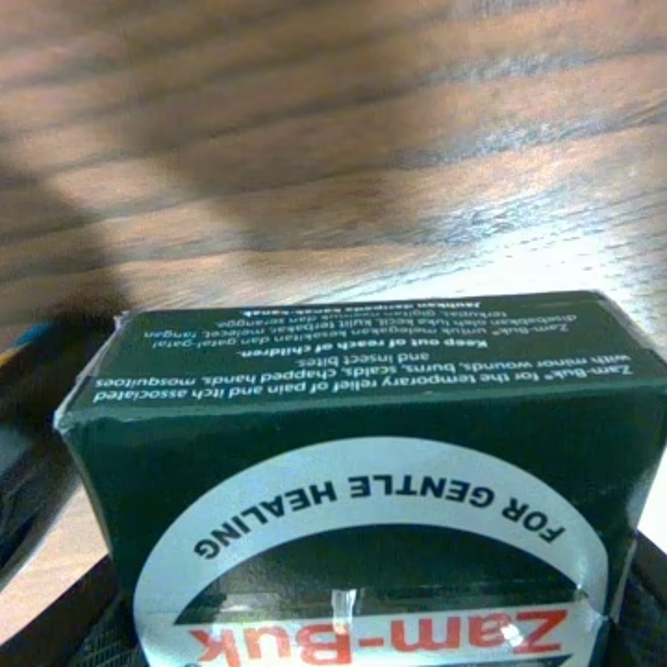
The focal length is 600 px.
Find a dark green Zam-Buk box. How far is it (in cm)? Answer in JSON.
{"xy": [367, 465], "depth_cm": 6.0}
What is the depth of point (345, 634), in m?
0.069
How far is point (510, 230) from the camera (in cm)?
14.7
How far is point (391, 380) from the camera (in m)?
0.060
